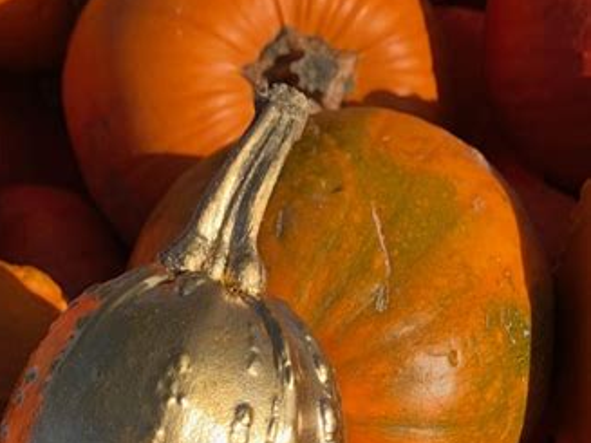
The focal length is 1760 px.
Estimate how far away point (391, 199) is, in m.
0.754
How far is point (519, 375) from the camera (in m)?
0.765
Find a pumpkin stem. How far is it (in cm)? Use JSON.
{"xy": [241, 197], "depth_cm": 65.8}
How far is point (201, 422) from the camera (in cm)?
61.2
